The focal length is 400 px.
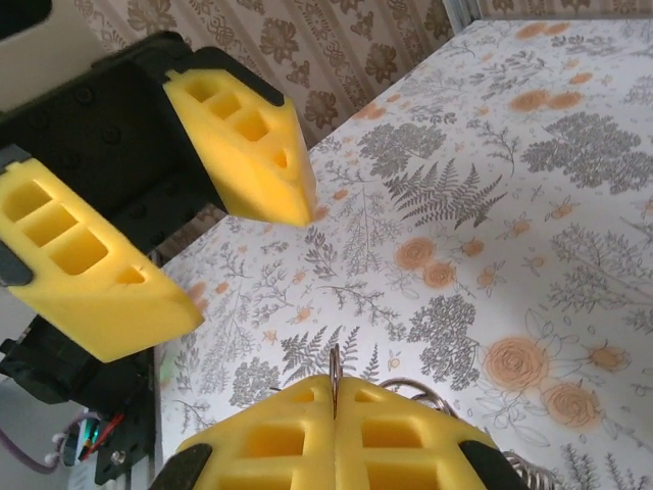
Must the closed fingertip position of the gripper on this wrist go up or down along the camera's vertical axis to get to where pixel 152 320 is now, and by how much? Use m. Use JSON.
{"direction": "up", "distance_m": 0.018}

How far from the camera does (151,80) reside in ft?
0.43

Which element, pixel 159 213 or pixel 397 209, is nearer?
pixel 159 213

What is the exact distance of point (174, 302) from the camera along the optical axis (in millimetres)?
92

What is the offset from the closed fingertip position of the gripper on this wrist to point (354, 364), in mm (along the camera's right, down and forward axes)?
(21, 68, 252)

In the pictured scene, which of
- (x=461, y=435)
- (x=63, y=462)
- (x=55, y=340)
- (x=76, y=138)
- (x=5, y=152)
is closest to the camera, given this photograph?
(x=461, y=435)

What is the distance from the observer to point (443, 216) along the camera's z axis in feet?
1.34

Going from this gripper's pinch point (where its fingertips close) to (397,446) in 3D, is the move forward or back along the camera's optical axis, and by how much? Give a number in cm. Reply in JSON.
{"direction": "back", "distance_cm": 2.0}

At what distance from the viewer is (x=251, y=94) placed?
0.13m

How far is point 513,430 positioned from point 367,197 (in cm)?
31.5

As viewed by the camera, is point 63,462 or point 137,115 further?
point 63,462

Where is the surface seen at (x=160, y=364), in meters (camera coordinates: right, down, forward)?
(-0.211, 0.150, 0.494)

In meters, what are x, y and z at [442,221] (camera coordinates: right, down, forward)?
(0.115, -0.024, 0.406)

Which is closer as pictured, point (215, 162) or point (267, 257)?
point (215, 162)

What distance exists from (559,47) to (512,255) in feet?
1.11

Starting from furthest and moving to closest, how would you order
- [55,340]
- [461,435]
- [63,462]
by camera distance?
[63,462]
[55,340]
[461,435]

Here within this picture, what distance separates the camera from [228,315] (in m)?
0.49

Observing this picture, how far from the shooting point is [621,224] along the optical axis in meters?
0.30

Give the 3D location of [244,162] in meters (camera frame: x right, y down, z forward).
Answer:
(-0.026, -0.025, 0.122)

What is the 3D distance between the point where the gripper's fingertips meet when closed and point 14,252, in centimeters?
8.3

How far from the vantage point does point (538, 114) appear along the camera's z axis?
17.27 inches

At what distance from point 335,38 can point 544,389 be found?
25.23 inches

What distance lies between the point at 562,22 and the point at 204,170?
0.60 metres

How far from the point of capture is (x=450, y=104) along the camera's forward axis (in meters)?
0.55

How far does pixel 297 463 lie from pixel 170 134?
0.13 meters

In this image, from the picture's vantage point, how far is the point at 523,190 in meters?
0.38

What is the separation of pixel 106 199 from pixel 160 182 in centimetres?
2.2
